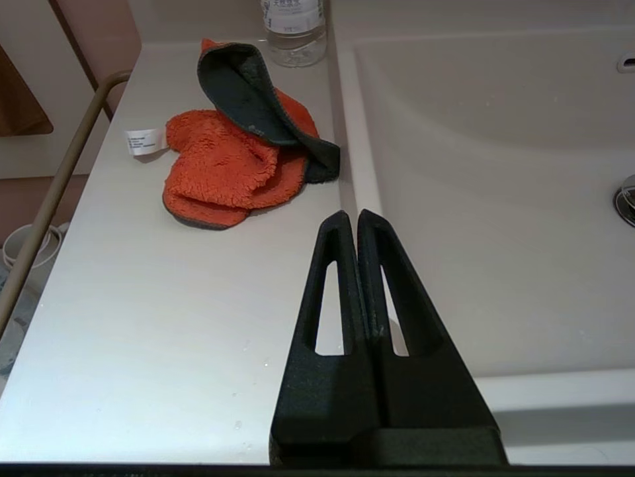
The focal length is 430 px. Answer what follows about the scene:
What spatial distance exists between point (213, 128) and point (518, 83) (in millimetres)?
304

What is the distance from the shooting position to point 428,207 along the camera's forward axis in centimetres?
39.1

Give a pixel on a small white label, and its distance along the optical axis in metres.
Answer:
[145,141], 0.372 metres

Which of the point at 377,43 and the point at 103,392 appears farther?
the point at 377,43

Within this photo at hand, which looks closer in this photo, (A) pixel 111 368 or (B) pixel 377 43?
(A) pixel 111 368

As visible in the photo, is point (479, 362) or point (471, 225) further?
point (471, 225)

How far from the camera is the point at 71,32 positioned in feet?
1.694

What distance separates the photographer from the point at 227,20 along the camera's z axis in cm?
50.3

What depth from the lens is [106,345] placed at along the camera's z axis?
27.9cm

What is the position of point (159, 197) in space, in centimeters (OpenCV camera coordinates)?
(-13.3, -3.5, 36.1)

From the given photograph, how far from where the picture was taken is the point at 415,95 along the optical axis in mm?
437

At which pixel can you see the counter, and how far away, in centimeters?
(156, 318), 29.0 centimeters

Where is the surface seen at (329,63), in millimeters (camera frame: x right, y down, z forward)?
(12, -180, 446)

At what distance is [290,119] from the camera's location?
338 millimetres

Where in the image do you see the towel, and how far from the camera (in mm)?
(226,172), 323 mm

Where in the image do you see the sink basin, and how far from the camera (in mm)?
(507, 278), 356 mm

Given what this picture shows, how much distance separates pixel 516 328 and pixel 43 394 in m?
0.328

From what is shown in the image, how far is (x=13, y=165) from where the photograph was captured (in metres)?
0.678

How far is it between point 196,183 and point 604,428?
0.297 metres

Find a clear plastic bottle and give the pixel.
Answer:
(293, 30)

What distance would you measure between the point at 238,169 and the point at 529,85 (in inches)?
12.17

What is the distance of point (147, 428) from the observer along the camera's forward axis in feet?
0.801
